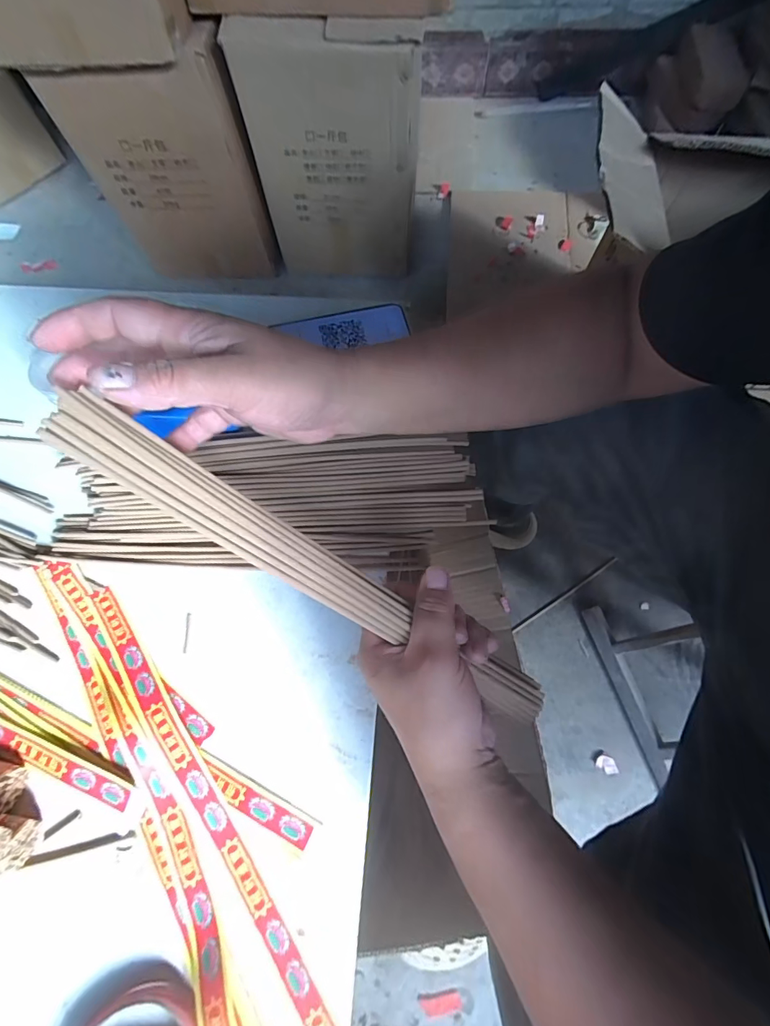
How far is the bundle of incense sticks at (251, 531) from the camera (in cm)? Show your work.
Opposite edges: (61, 524), (541, 703)
True size ≈ 32.1 cm
Size in the image = √((541 − 61)² + (703 − 524)²) = 512 px
Focal length ≈ 430 px
Depth = focal length × true size / size in the image = 430 × 32.1 / 512 = 27.0 cm
